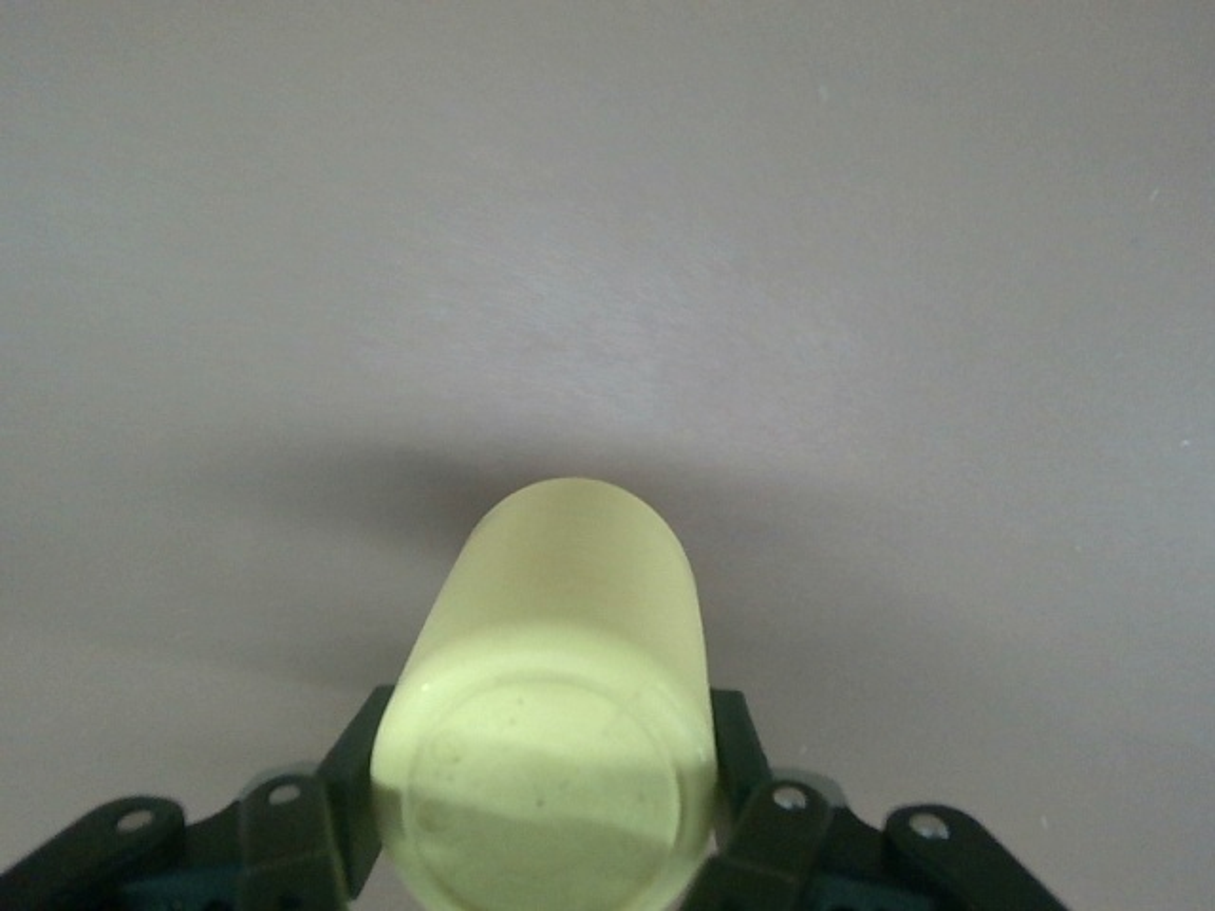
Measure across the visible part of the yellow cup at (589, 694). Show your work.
True size ≈ 5.6 cm
Edge pixels: (393, 694), (707, 694)
Size in the image = 707 - 393 = 314 px
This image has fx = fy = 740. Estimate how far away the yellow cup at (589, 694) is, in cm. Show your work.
Depth = focal length * true size / size in the image = 740 * 5.6 / 314 = 13.2 cm
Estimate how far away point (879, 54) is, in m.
0.24
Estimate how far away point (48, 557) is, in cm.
24.0
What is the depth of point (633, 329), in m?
0.24
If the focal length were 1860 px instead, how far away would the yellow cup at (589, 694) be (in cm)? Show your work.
Depth = focal length * true size / size in the image = 1860 * 5.6 / 314 = 33.2 cm
